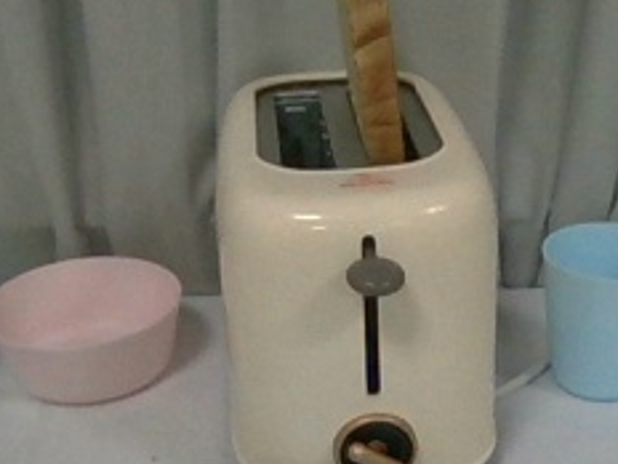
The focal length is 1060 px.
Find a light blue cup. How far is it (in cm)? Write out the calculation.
Position in the image: (608, 342)
Endpoints: (612, 222), (612, 398)
Apparent size = 398 - 222 = 176 px
Real size ~ 10.6 cm
Depth = focal length * real size / apparent size = 1060 * 10.6 / 176 = 63.8 cm
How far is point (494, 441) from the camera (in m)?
0.544
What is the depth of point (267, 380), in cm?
49.7
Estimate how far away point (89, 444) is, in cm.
58.6
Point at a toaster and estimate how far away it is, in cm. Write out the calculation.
Position in the image: (360, 270)
Endpoints: (222, 281), (496, 281)
Apparent size = 496 - 222 = 274 px
Real size ~ 12.6 cm
Depth = focal length * real size / apparent size = 1060 * 12.6 / 274 = 48.7 cm
